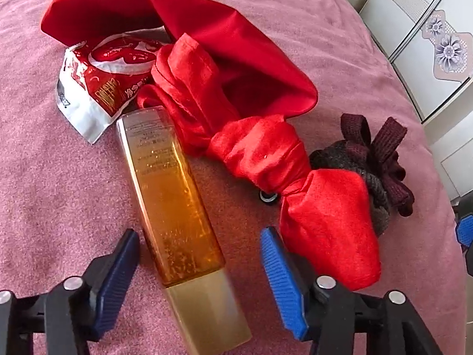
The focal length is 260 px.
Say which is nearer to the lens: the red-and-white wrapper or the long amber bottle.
the long amber bottle
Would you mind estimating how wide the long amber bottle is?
around 2.8 cm
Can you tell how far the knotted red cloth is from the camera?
around 12.2 cm
